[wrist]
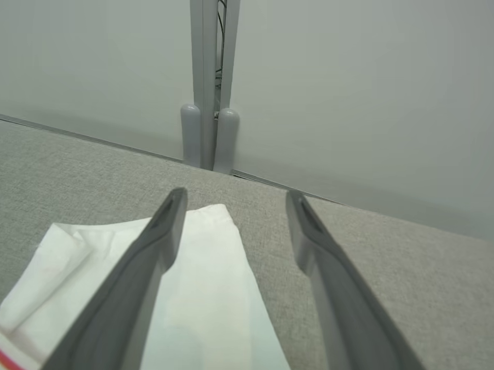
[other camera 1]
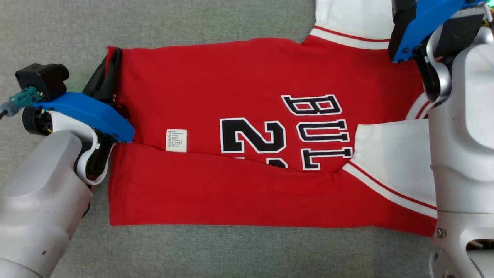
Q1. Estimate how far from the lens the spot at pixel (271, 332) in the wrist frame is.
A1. 14.1 centimetres

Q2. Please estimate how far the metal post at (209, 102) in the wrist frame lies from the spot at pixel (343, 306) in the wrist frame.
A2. 43.4 centimetres

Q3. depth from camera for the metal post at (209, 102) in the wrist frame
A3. 44.9 centimetres

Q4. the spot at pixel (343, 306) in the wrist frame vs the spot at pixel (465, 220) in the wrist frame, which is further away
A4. the spot at pixel (465, 220) in the wrist frame

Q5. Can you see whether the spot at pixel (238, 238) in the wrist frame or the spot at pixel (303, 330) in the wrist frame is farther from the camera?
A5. the spot at pixel (238, 238) in the wrist frame

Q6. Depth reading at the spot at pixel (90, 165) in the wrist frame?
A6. 21.6 centimetres

